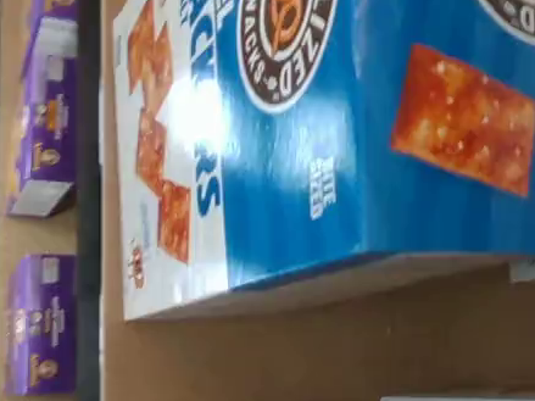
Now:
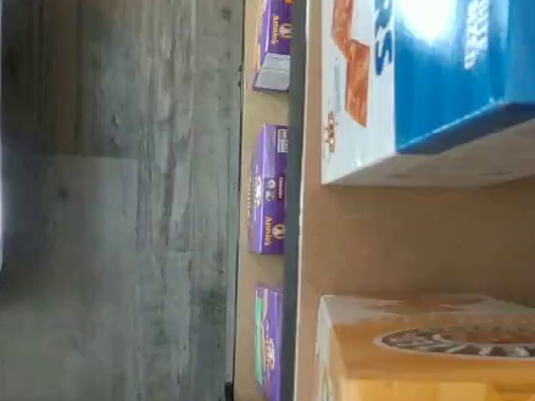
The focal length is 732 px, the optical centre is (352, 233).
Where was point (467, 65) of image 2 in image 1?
[313, 215]
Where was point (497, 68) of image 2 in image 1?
[350, 222]
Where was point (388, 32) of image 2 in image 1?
[213, 177]
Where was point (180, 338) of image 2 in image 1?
out of view
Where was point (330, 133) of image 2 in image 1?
[137, 268]
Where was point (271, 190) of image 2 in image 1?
[36, 324]
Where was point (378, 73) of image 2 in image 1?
[202, 214]
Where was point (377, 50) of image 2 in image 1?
[199, 193]
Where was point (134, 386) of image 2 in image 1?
out of view
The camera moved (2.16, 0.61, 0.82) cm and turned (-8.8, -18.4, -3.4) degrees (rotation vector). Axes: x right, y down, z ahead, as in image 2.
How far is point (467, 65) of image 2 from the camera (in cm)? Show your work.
Same point in image 1: (313, 215)
Lens distortion: small
With the camera's turn undone = (313, 215) rotated by (8.8, 18.4, 3.4) degrees = (559, 102)
Shift in x = 559 - 467 = 92 px
Pixels from centre = 559 - 352 = 207 px
Depth = (focal length * move right - pixels from centre * move ahead) / shift = (732 * 2.16 - 207 * 0.82) / 92 = (1581.12 - 169.74) / 92 = 1411.38 / 92 = 15.3 cm
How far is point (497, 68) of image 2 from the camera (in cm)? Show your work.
Same point in image 1: (350, 222)
Lens distortion: small
With the camera's turn undone = (350, 222) rotated by (8.8, 18.4, 3.4) degrees = (600, 111)
Shift in x = 600 - 497 = 103 px
Pixels from centre = 600 - 352 = 248 px
Depth = (focal length * move right - pixels from centre * move ahead) / shift = (732 * 2.16 - 248 * 0.82) / 103 = (1581.12 - 203.36) / 103 = 1377.76 / 103 = 13.4 cm
